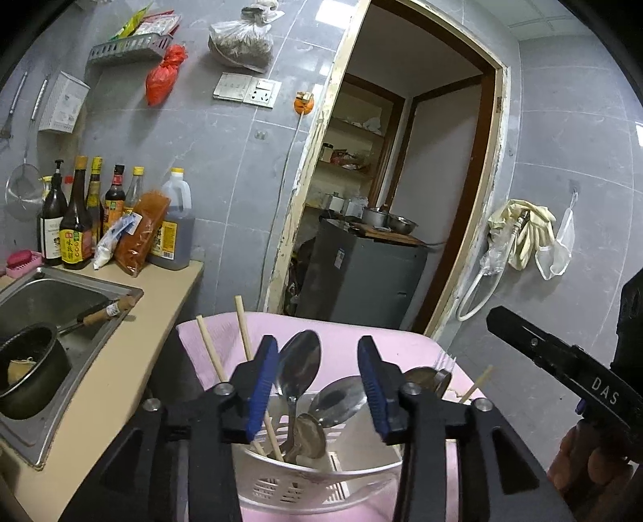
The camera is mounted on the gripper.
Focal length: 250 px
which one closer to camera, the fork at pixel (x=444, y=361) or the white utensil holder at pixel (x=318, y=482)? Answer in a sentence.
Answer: Comparing the fork at pixel (x=444, y=361) and the white utensil holder at pixel (x=318, y=482), the smaller distance from the camera belongs to the white utensil holder.
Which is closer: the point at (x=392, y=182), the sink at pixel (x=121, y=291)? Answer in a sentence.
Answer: Looking at the point at (x=392, y=182) and the sink at pixel (x=121, y=291), the camera sits closer to the sink at pixel (x=121, y=291).
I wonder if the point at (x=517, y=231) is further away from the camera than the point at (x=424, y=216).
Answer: no
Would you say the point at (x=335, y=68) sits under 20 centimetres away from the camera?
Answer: no
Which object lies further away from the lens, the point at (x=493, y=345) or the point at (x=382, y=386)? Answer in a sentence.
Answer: When the point at (x=493, y=345) and the point at (x=382, y=386) are compared by camera distance, the farther is the point at (x=493, y=345).
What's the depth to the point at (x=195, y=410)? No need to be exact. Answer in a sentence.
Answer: Seen from the camera, the point at (x=195, y=410) lies at a depth of 7 centimetres.
